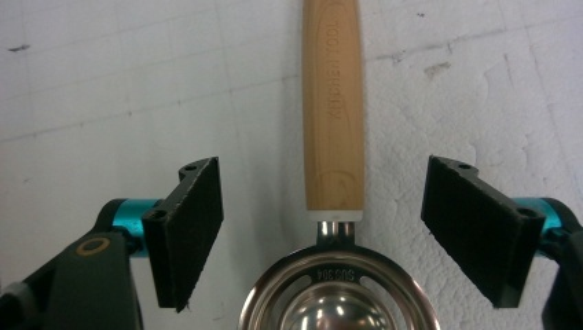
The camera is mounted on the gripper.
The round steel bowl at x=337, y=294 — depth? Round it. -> 8 cm.
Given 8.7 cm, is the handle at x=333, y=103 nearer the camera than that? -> No.
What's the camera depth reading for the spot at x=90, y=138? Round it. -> 14 cm.
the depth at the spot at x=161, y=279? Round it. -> 7 cm.
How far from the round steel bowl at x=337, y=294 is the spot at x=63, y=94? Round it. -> 15 cm.
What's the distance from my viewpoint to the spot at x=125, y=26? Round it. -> 14 cm.
